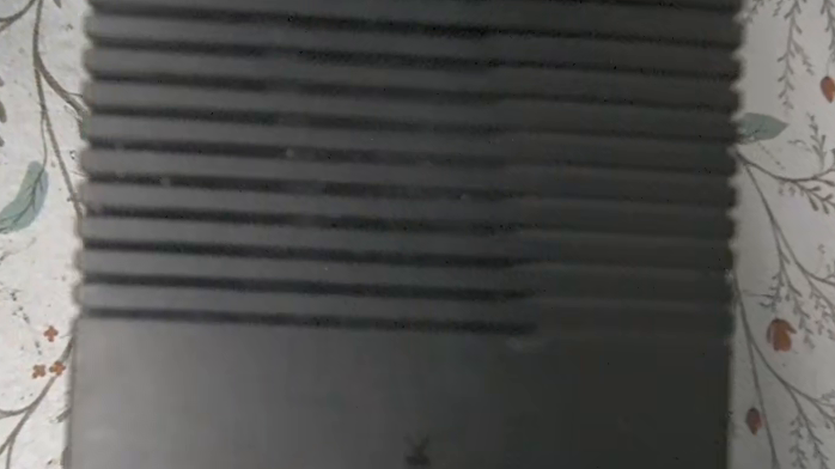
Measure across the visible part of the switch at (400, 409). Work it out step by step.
True size ≈ 6.3 cm
Edges: (70, 401), (726, 418)
Size in pixels = √((726 − 70)² + (418 − 401)²) = 656 px
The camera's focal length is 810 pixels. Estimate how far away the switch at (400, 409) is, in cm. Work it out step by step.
Depth = focal length × true size / size in pixels = 810 × 6.3 / 656 = 7.8 cm
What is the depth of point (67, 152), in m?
0.25
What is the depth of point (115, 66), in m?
0.08
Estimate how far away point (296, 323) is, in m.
0.08
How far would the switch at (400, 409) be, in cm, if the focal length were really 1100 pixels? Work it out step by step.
Depth = focal length × true size / size in pixels = 1100 × 6.3 / 656 = 10.6 cm
